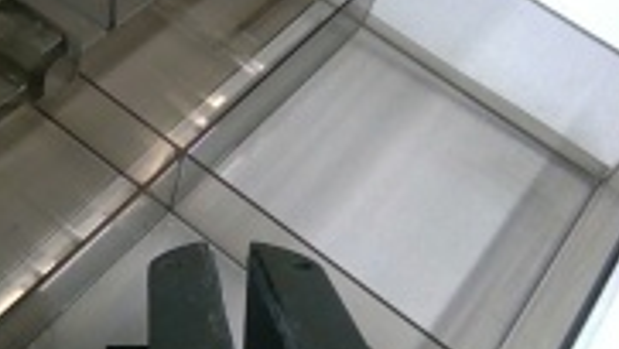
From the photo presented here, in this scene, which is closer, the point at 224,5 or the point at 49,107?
the point at 49,107

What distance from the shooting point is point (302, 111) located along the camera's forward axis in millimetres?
167

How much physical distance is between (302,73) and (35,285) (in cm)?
7.9

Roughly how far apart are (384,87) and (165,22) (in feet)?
0.170

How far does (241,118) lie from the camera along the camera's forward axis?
6.26 inches

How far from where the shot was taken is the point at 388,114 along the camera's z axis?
0.173 metres

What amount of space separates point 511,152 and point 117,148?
87 mm

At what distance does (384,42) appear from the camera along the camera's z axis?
0.609ft

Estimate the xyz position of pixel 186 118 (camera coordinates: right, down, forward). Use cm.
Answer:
(-2.6, -1.2, 15.7)

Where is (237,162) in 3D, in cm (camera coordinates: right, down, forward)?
(-1.5, -0.2, 15.4)

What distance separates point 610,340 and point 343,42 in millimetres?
85

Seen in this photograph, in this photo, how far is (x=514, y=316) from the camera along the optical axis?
0.150 metres

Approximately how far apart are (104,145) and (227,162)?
2.6 centimetres

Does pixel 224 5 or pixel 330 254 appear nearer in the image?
pixel 330 254

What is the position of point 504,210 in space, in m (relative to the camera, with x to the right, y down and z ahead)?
(0.039, 0.008, 0.166)

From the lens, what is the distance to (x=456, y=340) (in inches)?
5.63

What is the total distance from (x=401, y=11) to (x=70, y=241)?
93 mm

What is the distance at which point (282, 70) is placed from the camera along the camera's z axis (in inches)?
6.67

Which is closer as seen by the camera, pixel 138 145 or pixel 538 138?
pixel 138 145

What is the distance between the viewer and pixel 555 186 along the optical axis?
17.4 cm

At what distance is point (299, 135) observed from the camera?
162 millimetres
